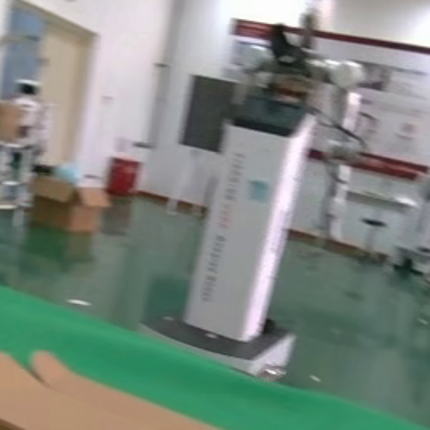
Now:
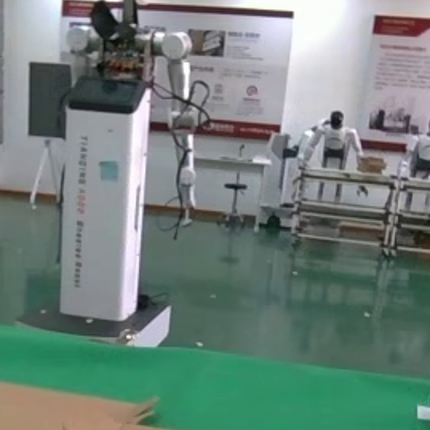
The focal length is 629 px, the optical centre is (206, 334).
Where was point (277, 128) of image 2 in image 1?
[427, 170]
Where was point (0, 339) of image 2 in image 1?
[142, 351]
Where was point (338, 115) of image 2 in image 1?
out of view
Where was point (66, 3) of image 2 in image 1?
[237, 23]
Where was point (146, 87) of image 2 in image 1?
[308, 112]
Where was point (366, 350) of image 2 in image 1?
out of view
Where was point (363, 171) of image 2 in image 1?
out of view
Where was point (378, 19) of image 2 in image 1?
out of view
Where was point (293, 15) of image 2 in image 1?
out of view
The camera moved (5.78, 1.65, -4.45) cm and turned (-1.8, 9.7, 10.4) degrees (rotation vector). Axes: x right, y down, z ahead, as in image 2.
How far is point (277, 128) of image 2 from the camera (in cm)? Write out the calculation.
Same point in image 1: (427, 170)
Lens distortion: small
With the camera's turn undone = (427, 170) rotated by (1.8, -9.7, -10.4) degrees = (282, 129)
Shift in x = 282 - 277 = 5 px, too small to triangulate
Depth by eye ≈ 636.7 cm
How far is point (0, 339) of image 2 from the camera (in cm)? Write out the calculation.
Same point in image 1: (142, 351)
Lens distortion: small
With the camera's turn undone = (142, 351) rotated by (1.8, -9.7, -10.4) degrees = (35, 353)
Shift in x = 35 - 0 = 35 px
Pixels from centre = 35 - 206 = -171 px
Depth = (focal length × move right - pixels from centre × move ahead) / shift = (629 × 5.78 - (-171) × (-4.45)) / 35 = (3635.62 - 760.95) / 35 = 2874.67 / 35 = 82.1 cm
